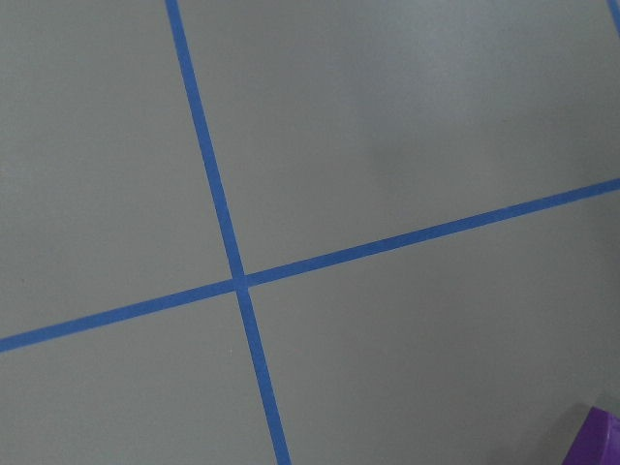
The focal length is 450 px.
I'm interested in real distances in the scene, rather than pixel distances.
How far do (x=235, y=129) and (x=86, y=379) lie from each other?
0.229 m

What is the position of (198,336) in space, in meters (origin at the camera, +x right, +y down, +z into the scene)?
(-0.088, 0.080, 0.354)

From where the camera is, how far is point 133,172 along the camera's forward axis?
1.196 feet

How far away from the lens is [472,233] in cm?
38.5

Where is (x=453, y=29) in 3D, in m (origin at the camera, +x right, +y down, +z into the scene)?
(0.129, -0.186, 0.406)

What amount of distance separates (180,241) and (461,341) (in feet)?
0.801

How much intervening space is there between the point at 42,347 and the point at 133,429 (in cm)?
9.4

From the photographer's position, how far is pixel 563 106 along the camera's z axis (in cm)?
40.7

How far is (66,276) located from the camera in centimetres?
35.1

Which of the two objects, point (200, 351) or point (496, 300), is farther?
point (496, 300)

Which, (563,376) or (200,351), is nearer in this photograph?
(200,351)

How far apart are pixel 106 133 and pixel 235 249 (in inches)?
5.58

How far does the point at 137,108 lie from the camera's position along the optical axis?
0.371 meters

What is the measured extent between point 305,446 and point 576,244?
286 millimetres

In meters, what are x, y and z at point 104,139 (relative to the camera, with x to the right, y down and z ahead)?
(-0.167, -0.077, 0.365)

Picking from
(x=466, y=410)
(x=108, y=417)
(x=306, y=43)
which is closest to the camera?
(x=108, y=417)

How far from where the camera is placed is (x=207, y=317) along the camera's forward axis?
1.171 feet

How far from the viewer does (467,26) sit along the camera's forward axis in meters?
0.408

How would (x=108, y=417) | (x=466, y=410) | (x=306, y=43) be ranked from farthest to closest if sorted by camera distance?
(x=306, y=43) → (x=466, y=410) → (x=108, y=417)

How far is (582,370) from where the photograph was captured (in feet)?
1.245

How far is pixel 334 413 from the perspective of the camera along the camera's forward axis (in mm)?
357

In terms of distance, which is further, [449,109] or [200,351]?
[449,109]

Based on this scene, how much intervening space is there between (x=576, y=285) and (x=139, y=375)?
370 millimetres
